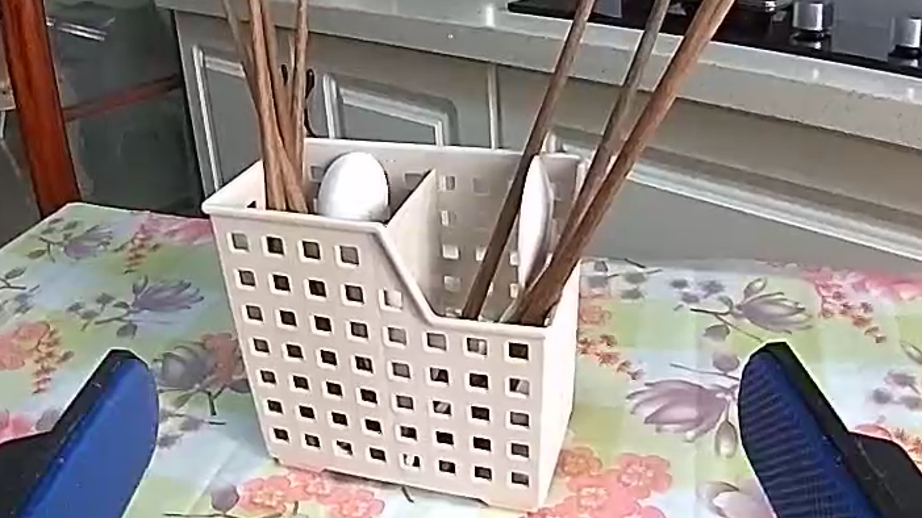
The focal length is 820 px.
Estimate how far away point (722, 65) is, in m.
0.681
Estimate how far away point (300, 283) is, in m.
0.329
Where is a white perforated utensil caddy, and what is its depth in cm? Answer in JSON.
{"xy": [367, 372], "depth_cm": 33.8}
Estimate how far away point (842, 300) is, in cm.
48.9
